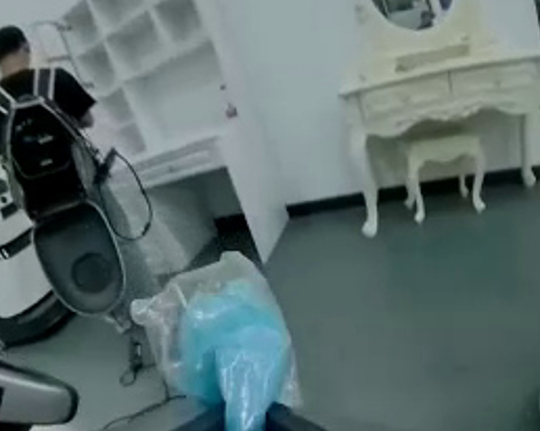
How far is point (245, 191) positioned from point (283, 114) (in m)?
0.59

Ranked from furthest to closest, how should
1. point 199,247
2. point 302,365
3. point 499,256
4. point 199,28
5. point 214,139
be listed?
1. point 199,247
2. point 199,28
3. point 214,139
4. point 499,256
5. point 302,365

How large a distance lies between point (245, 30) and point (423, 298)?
1689mm

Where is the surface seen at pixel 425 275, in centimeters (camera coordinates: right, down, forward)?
(64.8, 23.6, 122.5)

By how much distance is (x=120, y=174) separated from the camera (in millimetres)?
1712

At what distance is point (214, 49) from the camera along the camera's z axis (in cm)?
165.5

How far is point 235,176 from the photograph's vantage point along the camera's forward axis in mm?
1568

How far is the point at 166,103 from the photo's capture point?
1.97m

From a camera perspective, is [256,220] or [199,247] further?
[199,247]

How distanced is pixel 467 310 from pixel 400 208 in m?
0.93

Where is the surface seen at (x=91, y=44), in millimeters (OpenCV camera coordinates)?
(-1141, -1142, 1784)

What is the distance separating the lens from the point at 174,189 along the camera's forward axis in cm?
201.1

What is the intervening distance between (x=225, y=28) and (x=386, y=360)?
6.075 ft

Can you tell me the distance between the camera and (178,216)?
6.603 feet

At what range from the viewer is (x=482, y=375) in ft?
2.43

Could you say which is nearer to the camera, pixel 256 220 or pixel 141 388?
pixel 141 388

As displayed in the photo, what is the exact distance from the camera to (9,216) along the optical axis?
161.2 centimetres

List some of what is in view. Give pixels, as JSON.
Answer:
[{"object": "bag", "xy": [229, 402]}]
